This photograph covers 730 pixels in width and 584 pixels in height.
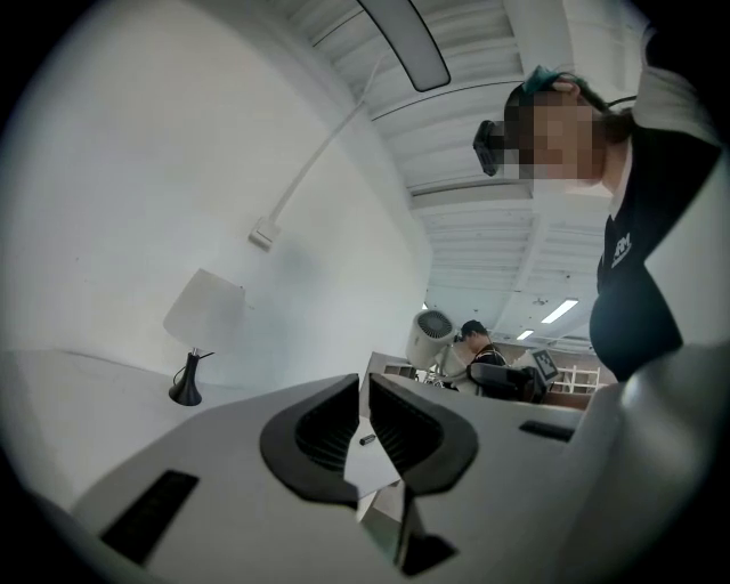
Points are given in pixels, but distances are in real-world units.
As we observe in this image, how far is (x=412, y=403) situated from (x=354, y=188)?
1.154m

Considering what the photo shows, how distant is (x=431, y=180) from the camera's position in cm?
146.9

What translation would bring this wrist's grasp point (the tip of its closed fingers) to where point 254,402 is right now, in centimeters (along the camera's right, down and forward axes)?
(-6.2, 0.1, -4.2)

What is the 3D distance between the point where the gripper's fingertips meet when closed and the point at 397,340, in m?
1.570

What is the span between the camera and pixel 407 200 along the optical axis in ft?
5.386

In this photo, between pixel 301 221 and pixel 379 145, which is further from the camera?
pixel 379 145

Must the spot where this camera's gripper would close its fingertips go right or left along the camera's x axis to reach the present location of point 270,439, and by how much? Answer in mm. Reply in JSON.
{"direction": "left", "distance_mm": 41}

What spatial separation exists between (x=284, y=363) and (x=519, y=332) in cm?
572.4

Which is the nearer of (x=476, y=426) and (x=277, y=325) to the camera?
(x=476, y=426)

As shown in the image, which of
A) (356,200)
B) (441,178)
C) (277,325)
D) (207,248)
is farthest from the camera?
(441,178)

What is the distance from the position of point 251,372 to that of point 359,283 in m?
0.761

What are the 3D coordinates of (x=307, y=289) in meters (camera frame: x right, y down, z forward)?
(-0.267, -0.009, 0.778)

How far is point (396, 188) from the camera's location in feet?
4.711

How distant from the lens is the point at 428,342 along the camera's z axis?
0.267 meters

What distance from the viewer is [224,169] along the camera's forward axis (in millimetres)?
431

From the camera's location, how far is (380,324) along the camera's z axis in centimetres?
132.5

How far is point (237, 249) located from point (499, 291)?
12.268ft

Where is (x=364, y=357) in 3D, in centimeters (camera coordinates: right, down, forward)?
(-0.3, 47.3, 117.9)

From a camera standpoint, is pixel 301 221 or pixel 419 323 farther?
pixel 301 221

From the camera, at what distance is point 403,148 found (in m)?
1.256

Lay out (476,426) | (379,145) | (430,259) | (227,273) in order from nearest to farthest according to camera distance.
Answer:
(476,426) → (227,273) → (379,145) → (430,259)

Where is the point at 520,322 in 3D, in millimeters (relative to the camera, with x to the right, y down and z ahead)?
(3711, 743, 3259)

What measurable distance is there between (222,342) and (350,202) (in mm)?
950

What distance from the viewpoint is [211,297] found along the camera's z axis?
0.330 meters

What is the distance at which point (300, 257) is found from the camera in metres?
0.736

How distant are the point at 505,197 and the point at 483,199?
20.6 centimetres

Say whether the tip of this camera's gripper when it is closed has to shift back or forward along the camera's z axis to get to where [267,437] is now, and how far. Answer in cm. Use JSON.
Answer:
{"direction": "back", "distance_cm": 6.5}
